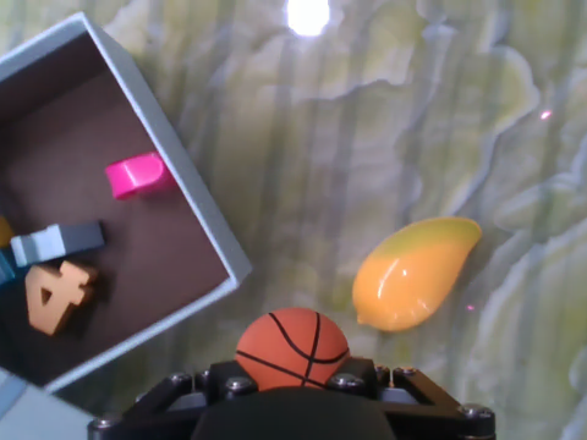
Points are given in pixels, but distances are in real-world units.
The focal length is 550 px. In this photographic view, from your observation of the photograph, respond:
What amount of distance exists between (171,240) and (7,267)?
0.087m

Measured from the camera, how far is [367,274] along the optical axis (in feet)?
0.991

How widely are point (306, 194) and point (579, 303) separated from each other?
17.3 cm

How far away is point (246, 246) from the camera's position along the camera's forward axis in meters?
0.327

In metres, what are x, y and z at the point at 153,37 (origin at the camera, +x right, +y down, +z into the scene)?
(-0.082, -0.107, 0.324)

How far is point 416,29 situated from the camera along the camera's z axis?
0.322 meters

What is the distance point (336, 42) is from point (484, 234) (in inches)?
5.61

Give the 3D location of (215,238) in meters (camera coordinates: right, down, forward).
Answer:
(-0.036, 0.009, 0.257)

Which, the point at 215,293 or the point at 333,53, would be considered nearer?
the point at 215,293

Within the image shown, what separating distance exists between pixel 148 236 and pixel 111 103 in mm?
80

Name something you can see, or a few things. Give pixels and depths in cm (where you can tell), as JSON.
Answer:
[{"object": "orange basketball", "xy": [292, 348]}, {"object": "yellow-orange mango", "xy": [411, 275], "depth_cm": 29.3}]

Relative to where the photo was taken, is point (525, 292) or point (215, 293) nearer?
point (215, 293)

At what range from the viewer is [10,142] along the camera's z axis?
0.325 metres

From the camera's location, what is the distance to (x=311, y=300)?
12.88 inches

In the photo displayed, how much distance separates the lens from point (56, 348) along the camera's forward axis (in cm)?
32.8

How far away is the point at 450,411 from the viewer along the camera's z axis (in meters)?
0.127

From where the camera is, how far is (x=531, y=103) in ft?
1.058

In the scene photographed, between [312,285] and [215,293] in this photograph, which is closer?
[215,293]
